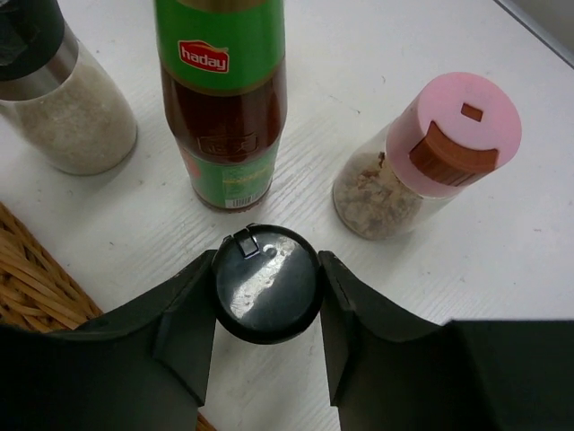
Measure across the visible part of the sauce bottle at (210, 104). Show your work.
True size ≈ 4.6 cm
Opposite edges: (164, 106), (285, 102)
Size in the image = √((285 - 164)² + (106 - 102)²) = 121 px
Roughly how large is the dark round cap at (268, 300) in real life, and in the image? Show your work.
True size ≈ 4.1 cm
Opposite edges: (263, 225), (271, 343)
Size in the image = √((271 - 263)² + (343 - 225)²) = 118 px
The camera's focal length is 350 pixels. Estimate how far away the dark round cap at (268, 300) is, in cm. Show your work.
Distance = focal length · true size / size in the image = 350 · 4.1 / 118 = 12.2 cm
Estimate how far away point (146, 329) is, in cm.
7.0
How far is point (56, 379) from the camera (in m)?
0.047
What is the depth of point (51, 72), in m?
0.150
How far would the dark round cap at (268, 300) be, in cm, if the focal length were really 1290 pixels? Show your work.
Distance = focal length · true size / size in the image = 1290 · 4.1 / 118 = 44.8 cm
